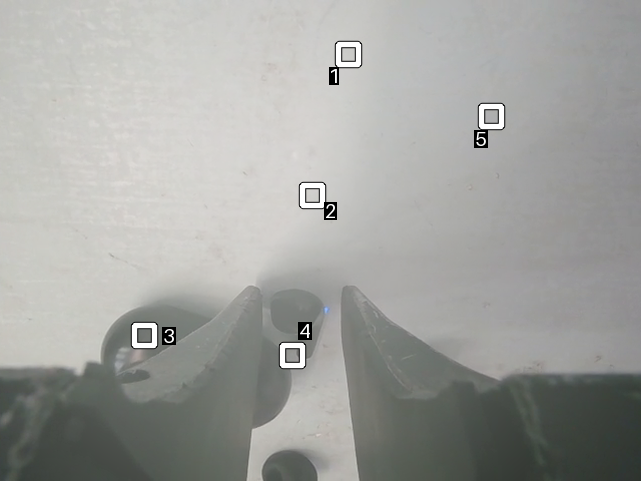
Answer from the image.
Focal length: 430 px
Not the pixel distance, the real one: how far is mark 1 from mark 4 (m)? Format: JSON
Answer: {"result_m": 0.107}
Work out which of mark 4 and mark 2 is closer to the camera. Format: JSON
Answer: {"result": "mark 2"}
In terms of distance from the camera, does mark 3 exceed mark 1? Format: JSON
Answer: {"result": true}
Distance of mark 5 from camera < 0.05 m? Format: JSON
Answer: {"result": false}
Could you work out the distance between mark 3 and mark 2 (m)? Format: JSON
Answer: {"result_m": 0.070}
